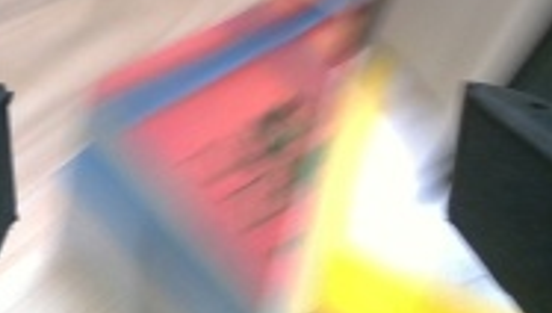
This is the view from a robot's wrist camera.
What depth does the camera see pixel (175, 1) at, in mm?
~260 mm
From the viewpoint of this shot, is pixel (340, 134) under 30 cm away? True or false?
true
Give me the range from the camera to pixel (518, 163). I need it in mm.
~86 mm
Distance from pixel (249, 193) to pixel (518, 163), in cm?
~7.4 cm
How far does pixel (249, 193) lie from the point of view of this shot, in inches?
~5.9 in
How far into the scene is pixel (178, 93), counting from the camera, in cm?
~15.8 cm
